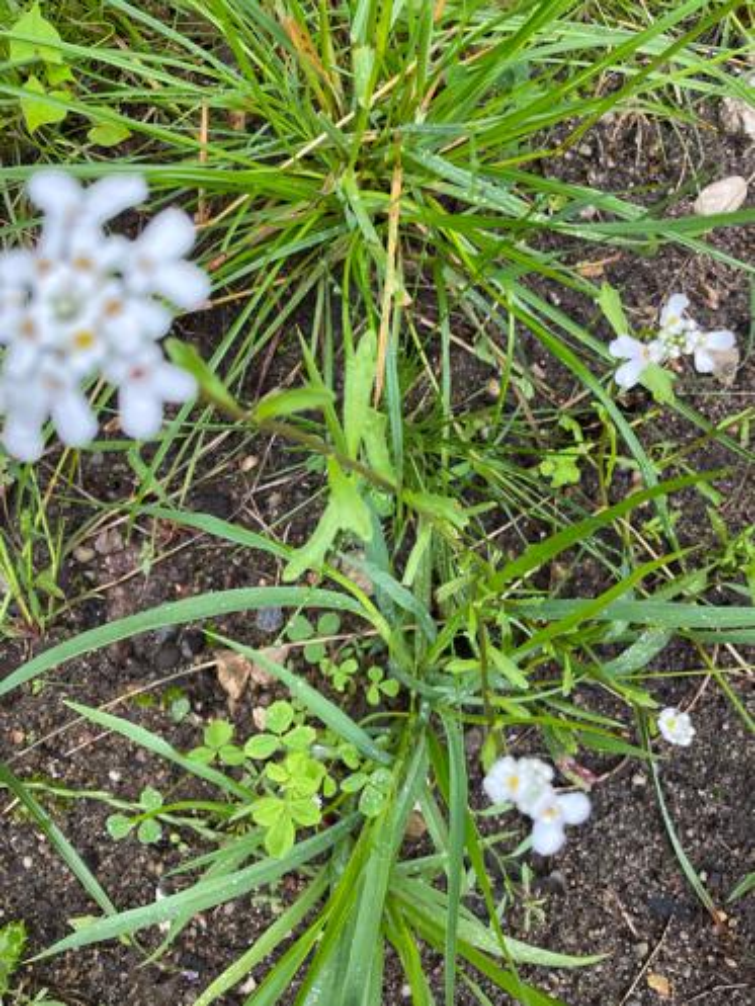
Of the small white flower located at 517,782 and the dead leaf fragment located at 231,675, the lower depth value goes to the small white flower.
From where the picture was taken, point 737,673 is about 14 inches away.
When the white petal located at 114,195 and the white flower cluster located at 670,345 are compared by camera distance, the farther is the white flower cluster.
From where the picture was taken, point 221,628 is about 14 inches away.
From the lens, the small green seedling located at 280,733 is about 13 inches away.
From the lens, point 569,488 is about 14 inches away.
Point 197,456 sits 14 inches from the camera.
